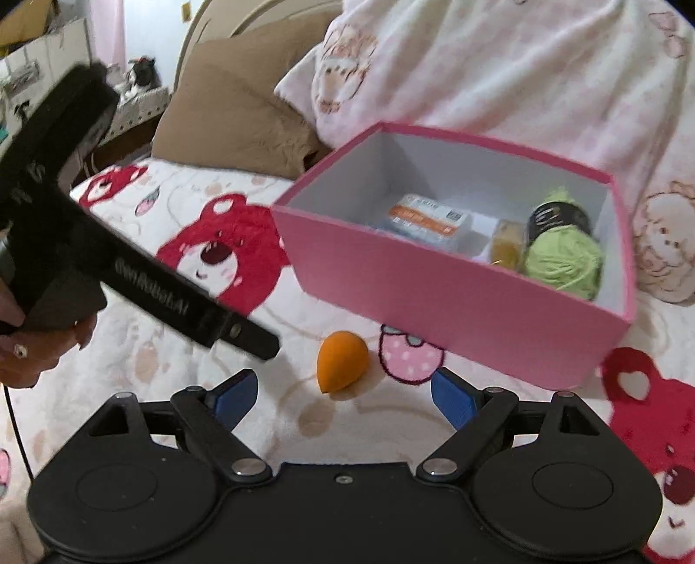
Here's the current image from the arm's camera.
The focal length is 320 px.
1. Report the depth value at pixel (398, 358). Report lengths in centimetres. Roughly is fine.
27 centimetres
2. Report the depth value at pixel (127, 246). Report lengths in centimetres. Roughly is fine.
10 centimetres
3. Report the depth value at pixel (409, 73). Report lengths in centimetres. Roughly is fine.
32 centimetres
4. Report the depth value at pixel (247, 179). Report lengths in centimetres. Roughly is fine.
51 centimetres
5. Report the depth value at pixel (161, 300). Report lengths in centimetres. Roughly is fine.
12 centimetres
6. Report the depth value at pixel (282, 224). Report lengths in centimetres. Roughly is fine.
26 centimetres
